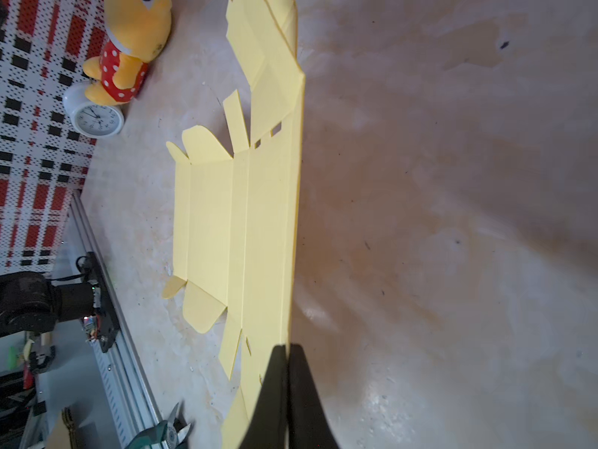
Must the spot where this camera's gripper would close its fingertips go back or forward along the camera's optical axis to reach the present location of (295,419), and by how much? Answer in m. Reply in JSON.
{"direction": "back", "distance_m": 0.031}

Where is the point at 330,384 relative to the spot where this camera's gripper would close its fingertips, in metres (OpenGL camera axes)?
(0.032, -0.074, -0.117)

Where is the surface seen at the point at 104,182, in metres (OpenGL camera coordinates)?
(-0.415, 0.085, -0.506)

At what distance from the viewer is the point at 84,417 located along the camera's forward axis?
495 millimetres

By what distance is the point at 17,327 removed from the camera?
0.358 m

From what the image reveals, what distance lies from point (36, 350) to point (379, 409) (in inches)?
36.10

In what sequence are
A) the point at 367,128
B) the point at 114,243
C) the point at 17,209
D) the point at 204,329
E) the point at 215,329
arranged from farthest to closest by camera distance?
the point at 17,209 > the point at 114,243 > the point at 215,329 > the point at 204,329 > the point at 367,128

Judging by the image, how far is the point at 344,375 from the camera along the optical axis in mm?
205

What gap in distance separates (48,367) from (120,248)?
0.521 metres

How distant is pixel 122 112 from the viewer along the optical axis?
0.468 meters

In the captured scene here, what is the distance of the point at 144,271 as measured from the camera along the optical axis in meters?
0.392

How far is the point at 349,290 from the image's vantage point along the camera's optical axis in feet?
0.676

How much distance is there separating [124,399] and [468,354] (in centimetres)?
50.0

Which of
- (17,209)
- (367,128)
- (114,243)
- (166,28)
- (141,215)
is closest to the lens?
(367,128)

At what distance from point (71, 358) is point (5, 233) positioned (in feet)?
1.088

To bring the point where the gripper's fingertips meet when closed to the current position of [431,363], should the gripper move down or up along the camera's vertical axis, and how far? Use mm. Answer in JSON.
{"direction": "down", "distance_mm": 37}

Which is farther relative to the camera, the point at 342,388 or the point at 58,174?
the point at 58,174

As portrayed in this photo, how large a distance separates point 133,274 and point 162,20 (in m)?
0.368

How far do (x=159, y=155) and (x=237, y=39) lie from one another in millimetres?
295

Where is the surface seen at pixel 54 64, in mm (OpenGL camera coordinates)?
(-500, 305, -474)

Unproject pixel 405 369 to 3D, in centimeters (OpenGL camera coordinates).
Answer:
(7.3, -9.4, -18.2)

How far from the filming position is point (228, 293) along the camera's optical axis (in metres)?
0.251

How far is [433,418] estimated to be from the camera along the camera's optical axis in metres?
0.172

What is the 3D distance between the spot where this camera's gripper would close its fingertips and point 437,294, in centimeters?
12.5

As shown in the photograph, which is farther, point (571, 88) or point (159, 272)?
point (159, 272)

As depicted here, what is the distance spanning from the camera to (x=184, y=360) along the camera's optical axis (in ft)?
1.061

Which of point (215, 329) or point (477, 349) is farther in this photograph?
point (215, 329)
